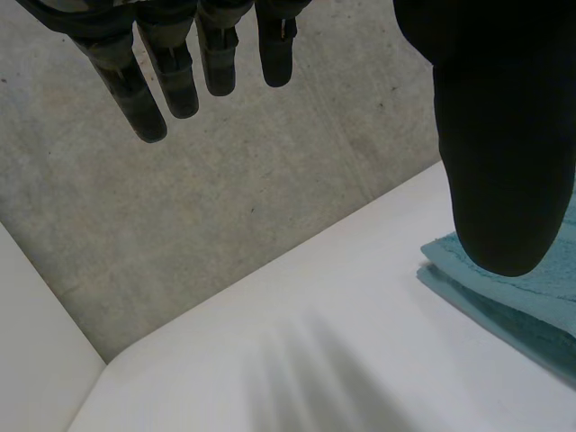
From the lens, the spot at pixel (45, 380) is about 0.467 m away.
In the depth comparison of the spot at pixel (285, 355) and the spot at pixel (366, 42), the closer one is the spot at pixel (285, 355).
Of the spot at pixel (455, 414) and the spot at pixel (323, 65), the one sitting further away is the spot at pixel (323, 65).
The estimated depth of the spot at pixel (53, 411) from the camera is 0.449 m.
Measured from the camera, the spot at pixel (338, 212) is 0.670 m away.
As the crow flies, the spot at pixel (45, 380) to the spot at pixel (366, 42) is 0.734 m.
